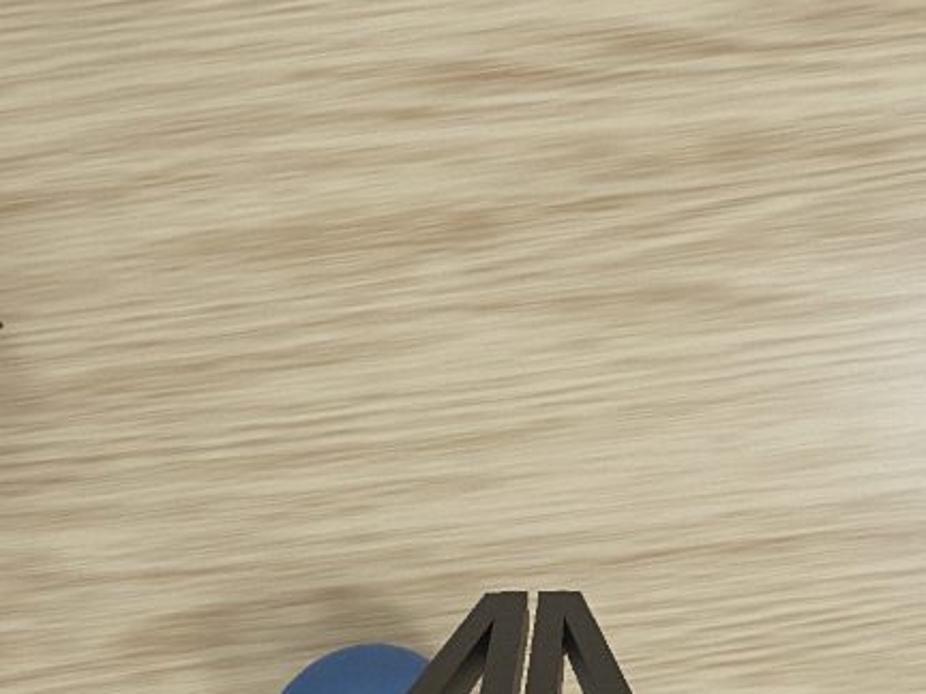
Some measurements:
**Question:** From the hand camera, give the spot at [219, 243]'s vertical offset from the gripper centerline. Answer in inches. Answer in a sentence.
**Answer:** Relative to where the jaws point in the wrist view, the spot at [219, 243] is 0.7 in up.

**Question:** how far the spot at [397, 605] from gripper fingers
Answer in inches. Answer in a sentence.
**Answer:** The gap between the jaw tips and the spot at [397, 605] is about 4.3 in.

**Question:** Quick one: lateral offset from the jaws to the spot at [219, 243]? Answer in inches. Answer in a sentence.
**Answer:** Centering the tool tip on the spot at [219, 243] calls for a sideways translation of 2.6 in left.

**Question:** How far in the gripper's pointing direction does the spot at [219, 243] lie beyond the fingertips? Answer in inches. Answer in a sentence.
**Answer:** The gripper's remaining advance to be level with the spot at [219, 243] is 3.5 in.

